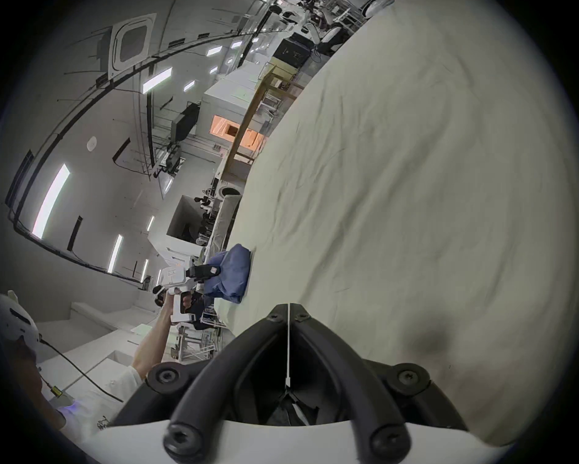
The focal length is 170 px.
Please report the distance between the lens and the spot at (x=220, y=217). Use cm.
approximately 200 centimetres
Please report the distance between the lens and the spot at (x=355, y=192). Use cm.
approximately 20 centimetres
Please report the distance between the lens and the spot at (x=368, y=341). Use cm.
approximately 12 centimetres
